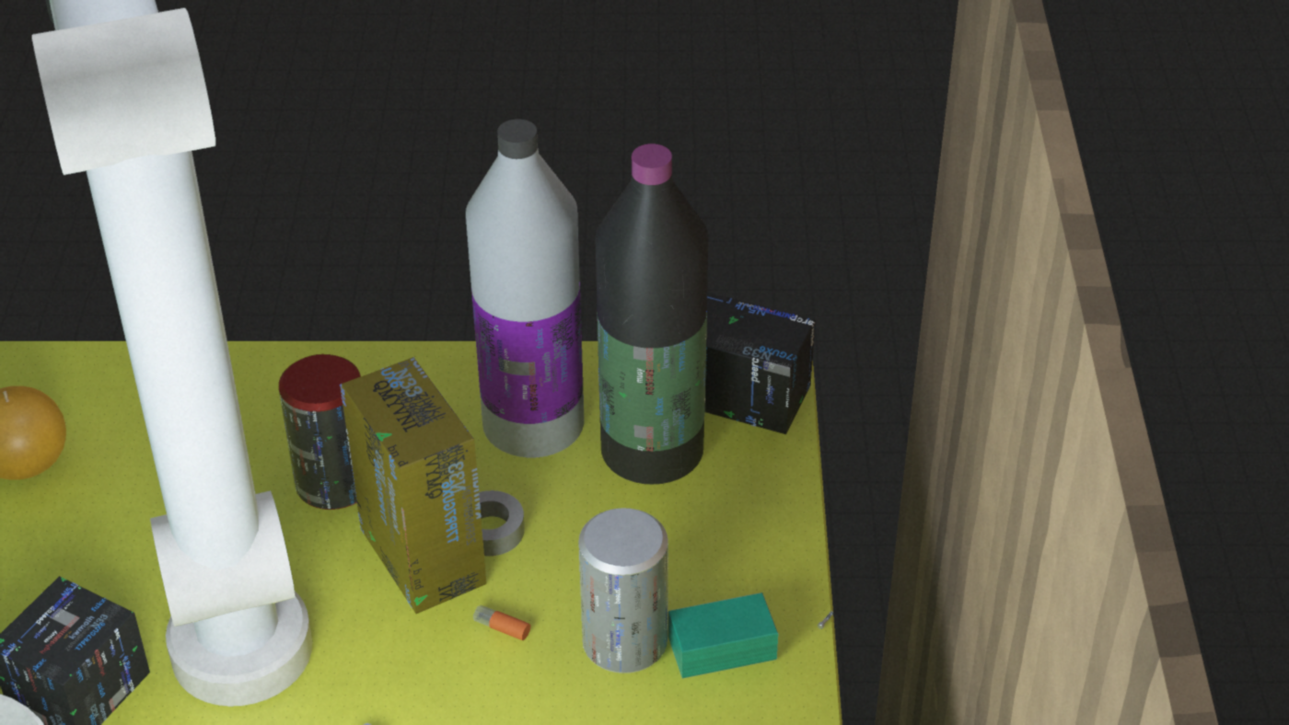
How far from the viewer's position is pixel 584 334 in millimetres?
3014

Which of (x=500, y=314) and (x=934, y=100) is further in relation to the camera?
(x=934, y=100)

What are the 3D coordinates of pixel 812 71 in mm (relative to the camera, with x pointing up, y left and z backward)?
(486, -280, -3491)

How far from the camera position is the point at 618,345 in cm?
165.7

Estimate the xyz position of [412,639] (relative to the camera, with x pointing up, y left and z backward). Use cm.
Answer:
(-21.6, 18.0, -163.1)

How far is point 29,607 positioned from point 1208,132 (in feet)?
7.633

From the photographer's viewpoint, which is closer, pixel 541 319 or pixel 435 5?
pixel 541 319

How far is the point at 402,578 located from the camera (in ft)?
5.399

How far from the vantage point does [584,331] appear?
3018 millimetres

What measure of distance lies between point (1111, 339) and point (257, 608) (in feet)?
2.308

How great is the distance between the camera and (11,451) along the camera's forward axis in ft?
5.615

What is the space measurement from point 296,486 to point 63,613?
243 millimetres

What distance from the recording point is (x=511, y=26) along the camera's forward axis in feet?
11.784

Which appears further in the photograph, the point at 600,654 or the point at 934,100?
the point at 934,100

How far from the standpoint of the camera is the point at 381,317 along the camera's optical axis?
304.2 centimetres

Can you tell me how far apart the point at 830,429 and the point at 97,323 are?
3.516ft

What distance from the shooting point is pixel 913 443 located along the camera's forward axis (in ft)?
6.360
